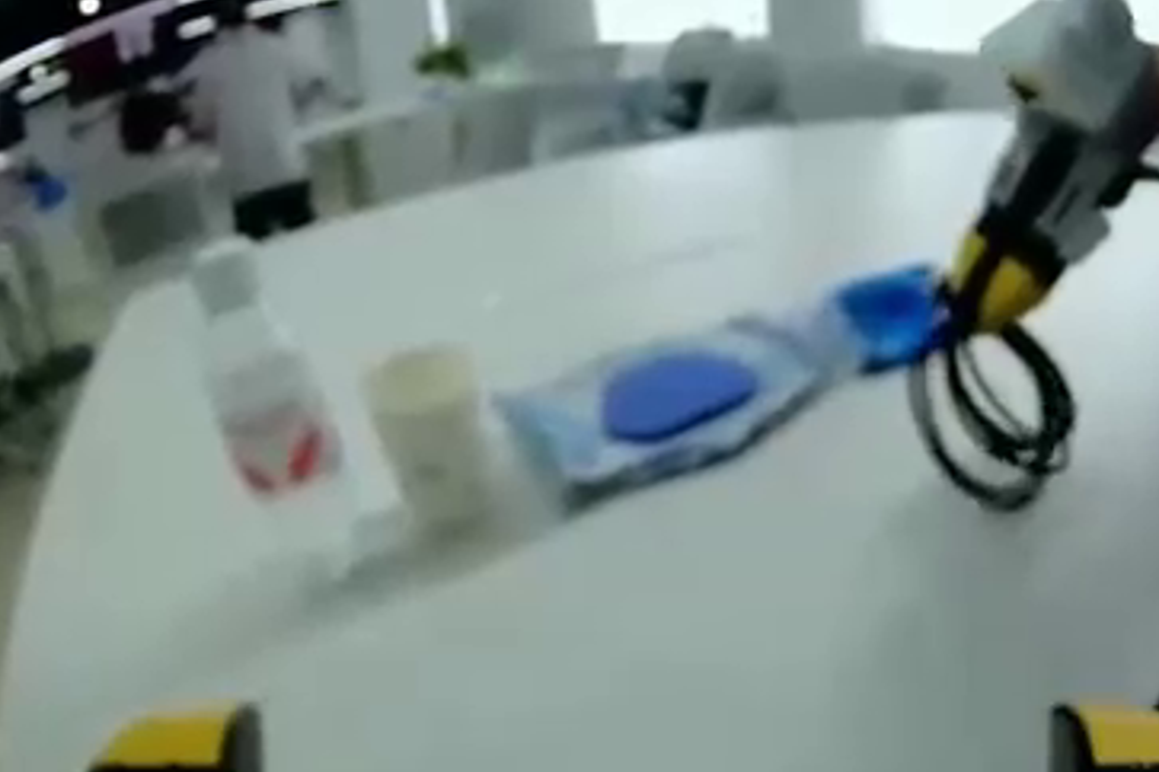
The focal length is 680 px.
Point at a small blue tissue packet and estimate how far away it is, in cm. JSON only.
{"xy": [643, 416], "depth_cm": 41.7}
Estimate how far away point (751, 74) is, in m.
2.183
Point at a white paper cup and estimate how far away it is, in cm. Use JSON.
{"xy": [423, 387], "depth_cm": 32.7}
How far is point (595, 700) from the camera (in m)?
0.264
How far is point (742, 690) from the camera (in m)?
0.263
